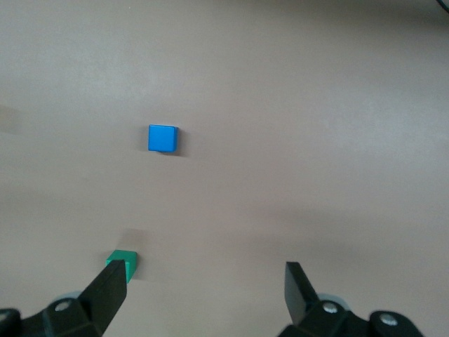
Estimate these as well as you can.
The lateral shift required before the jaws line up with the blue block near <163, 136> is 10.8cm to the left.
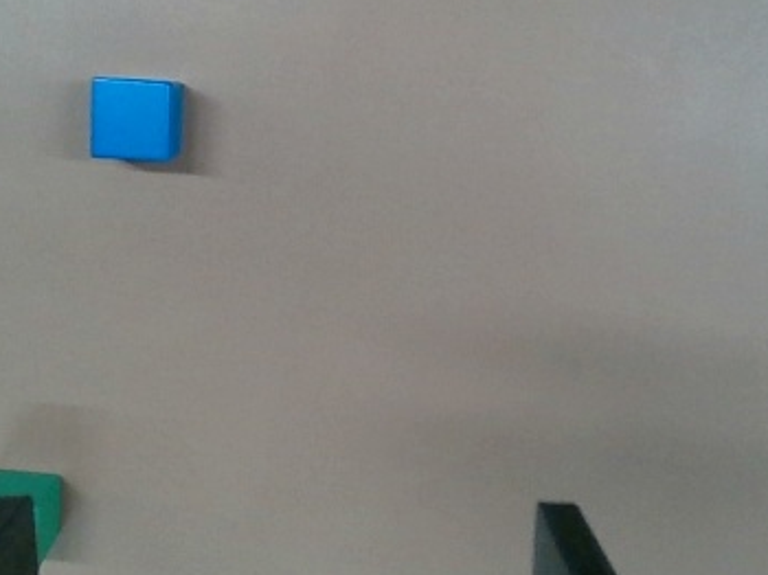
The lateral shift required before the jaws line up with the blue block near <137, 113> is 11.8cm to the left.
